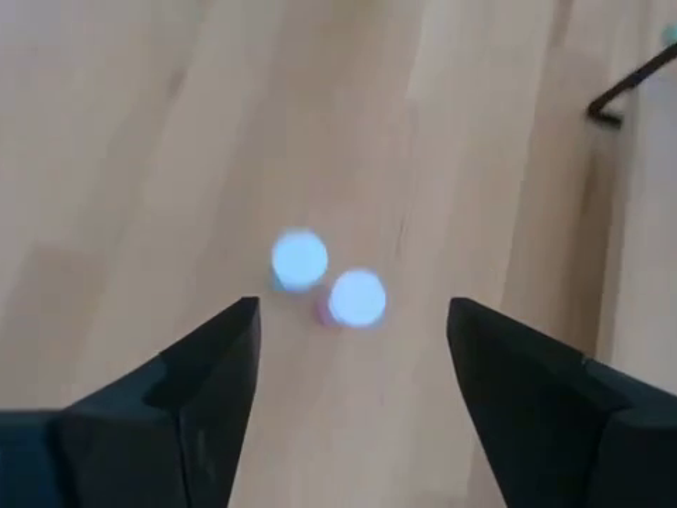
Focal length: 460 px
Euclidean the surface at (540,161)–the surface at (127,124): 27.7 centimeters
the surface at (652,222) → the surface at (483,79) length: 14.3 centimeters
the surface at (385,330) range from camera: 27.8 centimeters
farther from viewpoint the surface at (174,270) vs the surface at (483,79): the surface at (483,79)
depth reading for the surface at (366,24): 31.8 centimeters
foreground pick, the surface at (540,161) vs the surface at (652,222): the surface at (652,222)
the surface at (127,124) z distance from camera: 26.9 centimeters
